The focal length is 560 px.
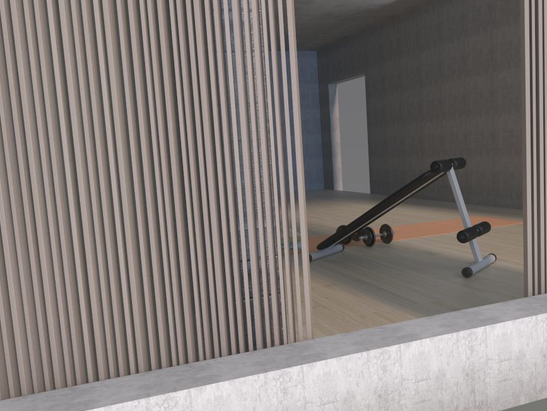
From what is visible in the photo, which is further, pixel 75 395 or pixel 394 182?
pixel 394 182

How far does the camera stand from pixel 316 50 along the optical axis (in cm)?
1115

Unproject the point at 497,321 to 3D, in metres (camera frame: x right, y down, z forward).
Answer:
(0.77, 0.39, 1.90)

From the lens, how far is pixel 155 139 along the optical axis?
5.39 ft

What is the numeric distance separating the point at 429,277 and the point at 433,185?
4655mm

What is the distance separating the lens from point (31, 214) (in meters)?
1.56

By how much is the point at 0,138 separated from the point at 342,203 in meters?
7.13

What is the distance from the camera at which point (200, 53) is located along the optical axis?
1672 mm

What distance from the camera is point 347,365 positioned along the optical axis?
1.68 meters

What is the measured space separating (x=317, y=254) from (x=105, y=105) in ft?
9.76

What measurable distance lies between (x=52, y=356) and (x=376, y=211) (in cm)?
277

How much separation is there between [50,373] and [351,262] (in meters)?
2.88

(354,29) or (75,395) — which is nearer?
(75,395)

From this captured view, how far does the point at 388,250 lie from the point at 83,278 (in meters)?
3.31

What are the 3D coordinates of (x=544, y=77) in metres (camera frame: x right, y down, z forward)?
(1.04, -0.49, 2.13)

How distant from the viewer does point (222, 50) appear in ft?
5.62

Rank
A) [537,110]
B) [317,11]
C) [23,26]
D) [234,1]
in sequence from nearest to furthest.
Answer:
1. [23,26]
2. [234,1]
3. [537,110]
4. [317,11]

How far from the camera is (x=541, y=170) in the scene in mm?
2155

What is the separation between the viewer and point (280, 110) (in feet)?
5.92

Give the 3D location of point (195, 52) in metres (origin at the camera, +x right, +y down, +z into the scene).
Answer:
(-0.23, -0.46, 1.69)

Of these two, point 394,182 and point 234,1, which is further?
point 394,182

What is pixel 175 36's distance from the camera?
164cm

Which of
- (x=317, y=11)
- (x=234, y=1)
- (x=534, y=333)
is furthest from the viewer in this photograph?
(x=317, y=11)
